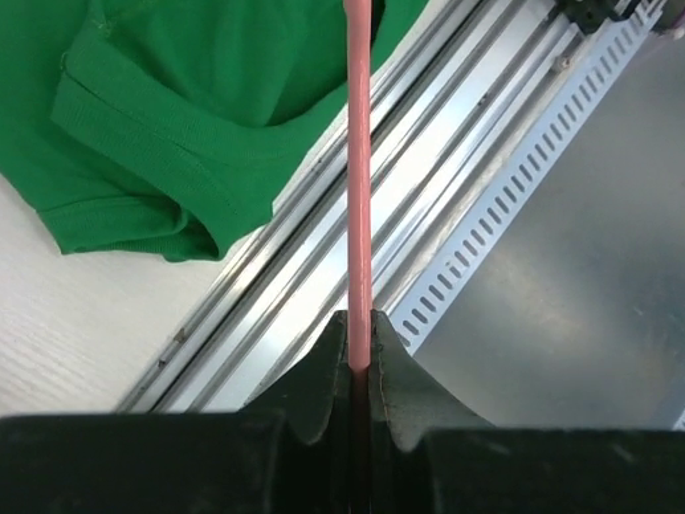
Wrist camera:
Q: So which is further, the surface at (x=237, y=3) or the surface at (x=534, y=111)?
A: Farther: the surface at (x=534, y=111)
Q: how far away is the surface at (x=460, y=217) from the surface at (x=449, y=358)
In m, please.
A: Around 0.113 m.
Q: What's the camera depth reading for the surface at (x=449, y=358)? In m, please.
A: About 0.415 m.
Q: distance from camera to the surface at (x=460, y=217)? In m, please.
A: About 0.394 m from the camera.
Q: Which lies at a shorter distance from the camera: the surface at (x=276, y=325) or the surface at (x=395, y=510)?
A: The surface at (x=395, y=510) is nearer the lens.
Q: Along the viewing direction, how far away is the surface at (x=467, y=47)? In m, please.
A: Its depth is about 0.370 m.
